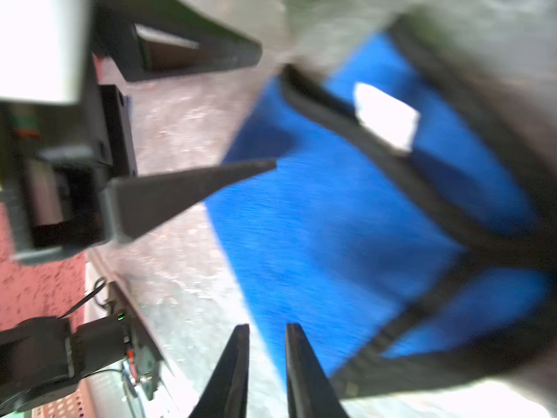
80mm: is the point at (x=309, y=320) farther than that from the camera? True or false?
true
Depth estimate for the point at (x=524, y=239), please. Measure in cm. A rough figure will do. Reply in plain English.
The estimated depth of the point at (x=524, y=239) from the camera is 10cm.
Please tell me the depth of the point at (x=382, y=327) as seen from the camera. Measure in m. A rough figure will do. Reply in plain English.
The distance from the camera to the point at (x=382, y=327) is 0.13m.
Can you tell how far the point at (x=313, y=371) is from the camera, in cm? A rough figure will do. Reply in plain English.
The point at (x=313, y=371) lies at roughly 7cm from the camera.
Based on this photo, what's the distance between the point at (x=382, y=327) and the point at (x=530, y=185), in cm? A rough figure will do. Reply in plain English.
Taking depth into account, the point at (x=382, y=327) and the point at (x=530, y=185) are 9cm apart.
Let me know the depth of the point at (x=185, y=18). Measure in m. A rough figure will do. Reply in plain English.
The camera sees the point at (x=185, y=18) at a depth of 0.10m.
